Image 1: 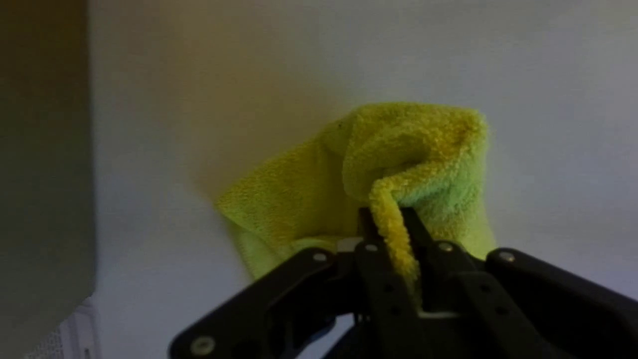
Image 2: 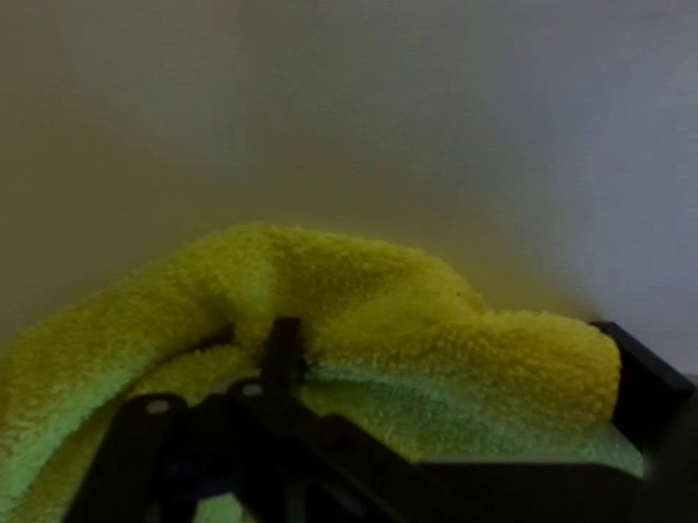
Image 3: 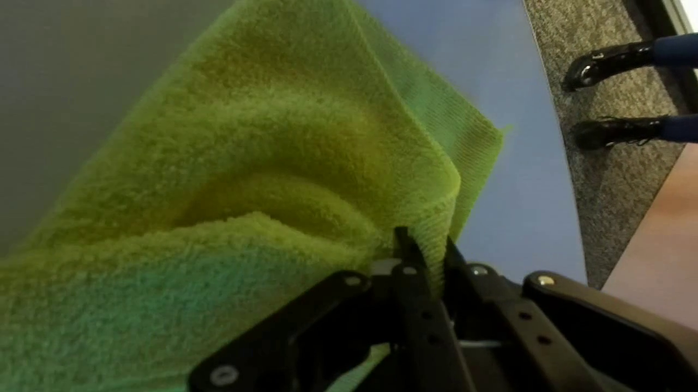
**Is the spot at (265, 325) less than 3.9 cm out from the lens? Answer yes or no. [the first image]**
no

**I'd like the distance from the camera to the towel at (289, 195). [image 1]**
27.1 cm

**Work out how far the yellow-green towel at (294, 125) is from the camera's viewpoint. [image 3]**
15.4 cm

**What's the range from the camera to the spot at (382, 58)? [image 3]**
18.6 cm

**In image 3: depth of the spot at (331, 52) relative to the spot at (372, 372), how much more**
7.6 cm

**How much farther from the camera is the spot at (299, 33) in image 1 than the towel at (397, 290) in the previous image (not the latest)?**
10.5 cm

